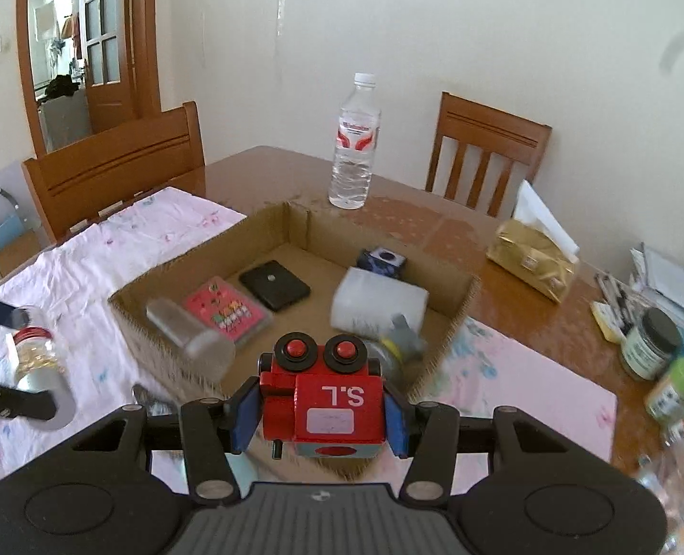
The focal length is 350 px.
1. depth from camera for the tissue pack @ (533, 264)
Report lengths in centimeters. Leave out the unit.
44.0
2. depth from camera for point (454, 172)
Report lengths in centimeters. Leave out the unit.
115.9
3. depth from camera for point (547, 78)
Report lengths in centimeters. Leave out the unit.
87.1
